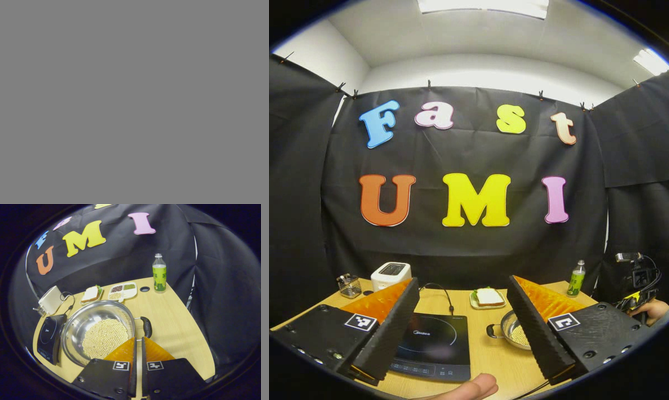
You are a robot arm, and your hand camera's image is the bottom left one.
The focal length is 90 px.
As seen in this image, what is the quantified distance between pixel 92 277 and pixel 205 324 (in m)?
1.171

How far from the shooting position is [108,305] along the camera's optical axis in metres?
0.314

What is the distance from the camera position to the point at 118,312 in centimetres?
29.9

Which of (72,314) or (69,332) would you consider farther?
(72,314)

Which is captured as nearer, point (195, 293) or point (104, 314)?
point (104, 314)

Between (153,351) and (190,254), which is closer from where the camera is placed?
(153,351)

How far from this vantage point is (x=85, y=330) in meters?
0.302

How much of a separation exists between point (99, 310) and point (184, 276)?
0.761 metres

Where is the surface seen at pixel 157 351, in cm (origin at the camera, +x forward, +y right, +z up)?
(9.1, 3.2, -7.0)

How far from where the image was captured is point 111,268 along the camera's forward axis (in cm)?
64.8

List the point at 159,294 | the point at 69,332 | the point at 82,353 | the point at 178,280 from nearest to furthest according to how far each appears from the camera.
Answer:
1. the point at 82,353
2. the point at 69,332
3. the point at 159,294
4. the point at 178,280

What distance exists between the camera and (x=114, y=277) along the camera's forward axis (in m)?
0.706

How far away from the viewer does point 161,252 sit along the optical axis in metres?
0.559

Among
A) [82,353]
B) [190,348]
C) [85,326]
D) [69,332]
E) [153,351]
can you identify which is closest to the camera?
[153,351]

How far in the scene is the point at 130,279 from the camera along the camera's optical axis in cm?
72.8

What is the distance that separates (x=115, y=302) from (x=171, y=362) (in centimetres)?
26.5

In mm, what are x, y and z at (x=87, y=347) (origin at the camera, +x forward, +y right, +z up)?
(238, -155, -174)

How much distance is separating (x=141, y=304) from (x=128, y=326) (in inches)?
5.74

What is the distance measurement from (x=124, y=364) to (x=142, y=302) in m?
0.339

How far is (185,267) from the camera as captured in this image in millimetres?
608

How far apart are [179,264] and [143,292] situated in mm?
487

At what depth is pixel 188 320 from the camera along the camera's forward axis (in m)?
0.247

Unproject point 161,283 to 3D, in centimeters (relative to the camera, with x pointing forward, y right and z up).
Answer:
(37.0, 13.9, 9.6)
